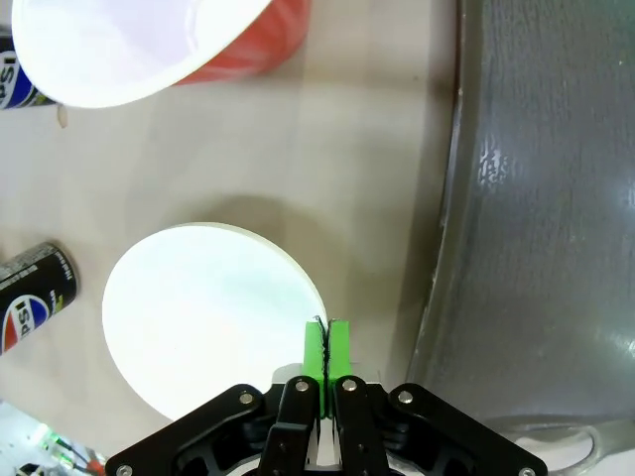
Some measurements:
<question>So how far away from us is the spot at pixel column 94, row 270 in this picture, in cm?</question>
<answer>21.4 centimeters</answer>
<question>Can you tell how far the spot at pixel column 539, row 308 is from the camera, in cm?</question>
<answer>18.2 centimeters</answer>
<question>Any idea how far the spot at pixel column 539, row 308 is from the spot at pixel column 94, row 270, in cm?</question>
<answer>28.6 centimeters</answer>
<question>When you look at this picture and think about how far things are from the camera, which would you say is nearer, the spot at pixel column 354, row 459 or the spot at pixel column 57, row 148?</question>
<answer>the spot at pixel column 354, row 459</answer>
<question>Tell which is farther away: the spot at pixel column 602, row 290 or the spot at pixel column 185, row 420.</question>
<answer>the spot at pixel column 602, row 290</answer>
